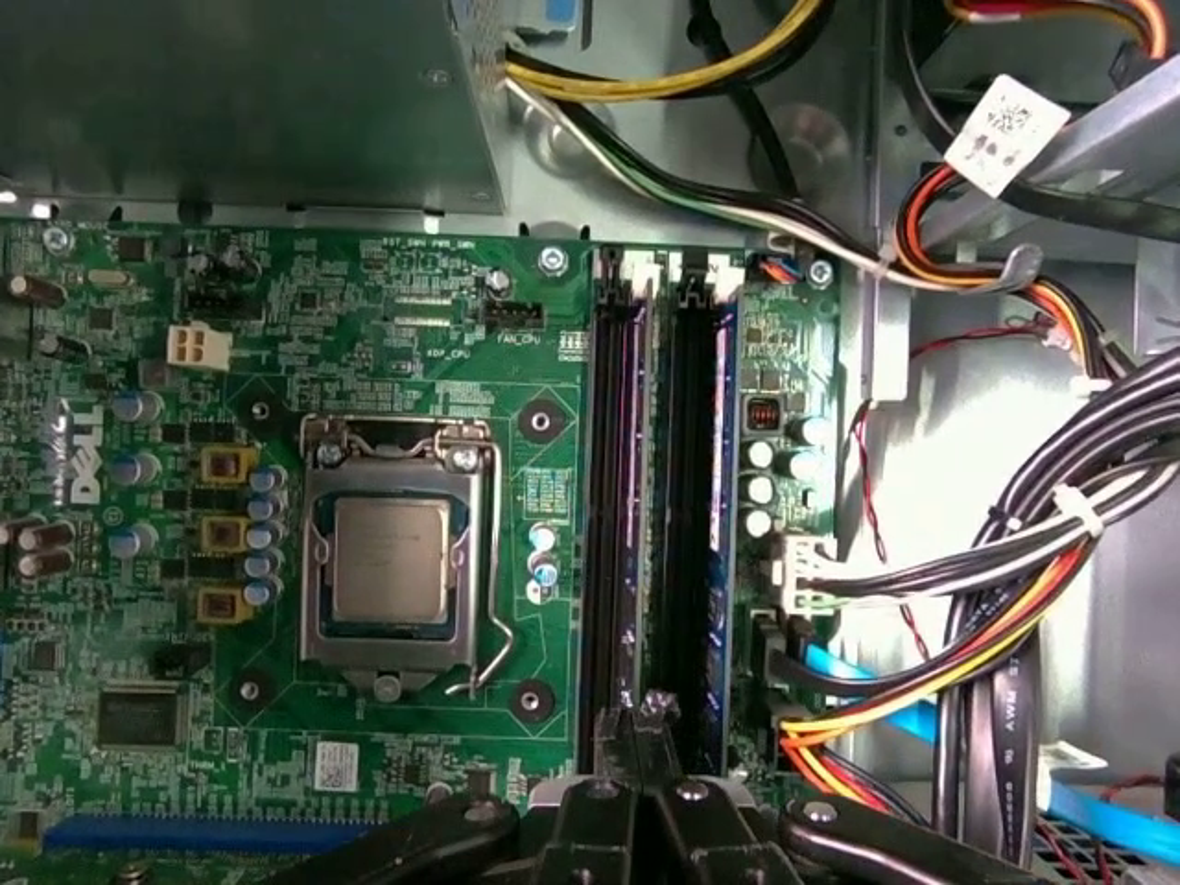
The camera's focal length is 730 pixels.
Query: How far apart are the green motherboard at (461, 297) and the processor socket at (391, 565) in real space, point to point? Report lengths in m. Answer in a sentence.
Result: As the crow flies, the green motherboard to the processor socket is 0.073 m.
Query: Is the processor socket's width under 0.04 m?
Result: Yep
